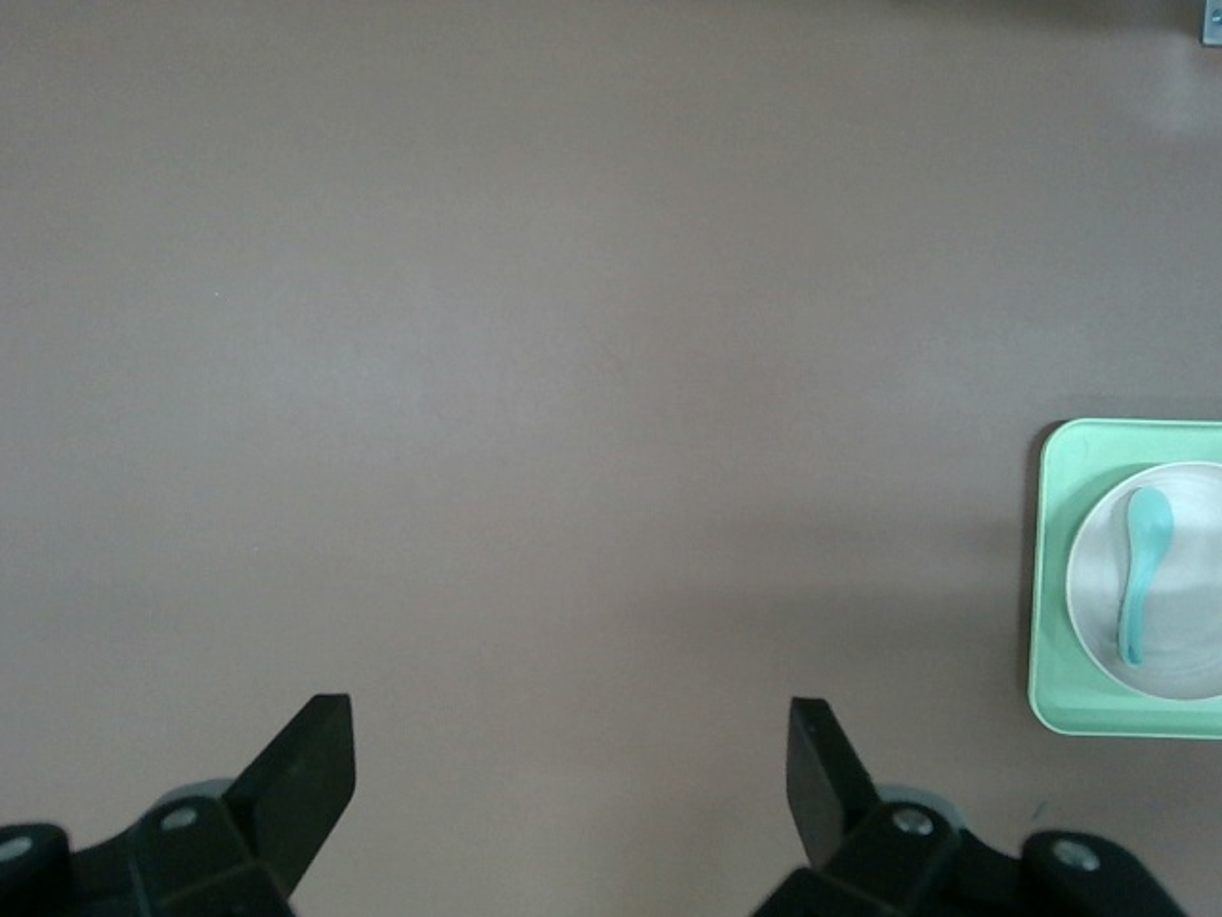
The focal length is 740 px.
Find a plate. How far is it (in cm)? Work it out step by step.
Pixel: (1180, 644)
Opposite edges: (1143, 472), (1143, 692)
Apparent size = 692 - 472 = 220 px
True size ≈ 18.5 cm
Distance from the camera = focal length · true size / apparent size = 740 · 18.5 / 220 = 62.2 cm
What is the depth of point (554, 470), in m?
0.62
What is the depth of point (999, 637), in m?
0.62
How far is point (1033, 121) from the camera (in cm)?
61.0
